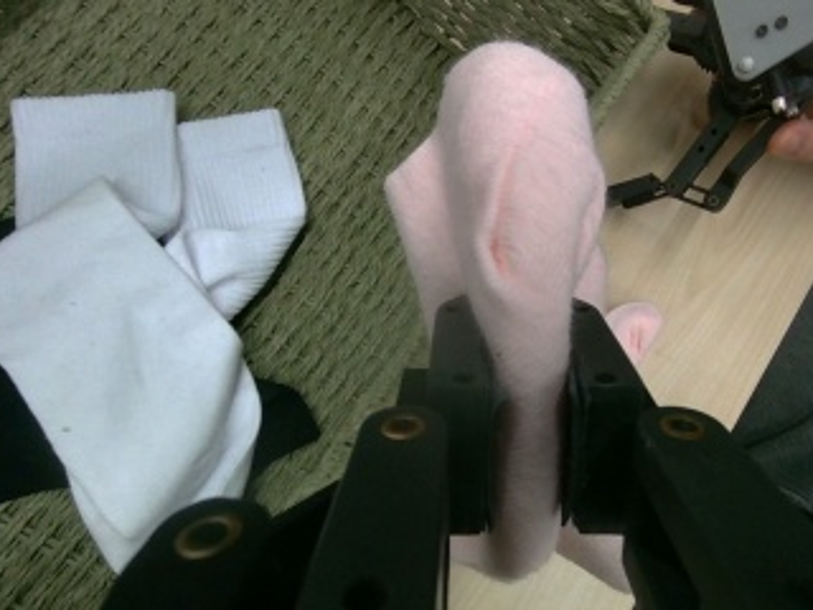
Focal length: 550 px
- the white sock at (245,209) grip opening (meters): 0.055
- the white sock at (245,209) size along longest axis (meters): 0.100
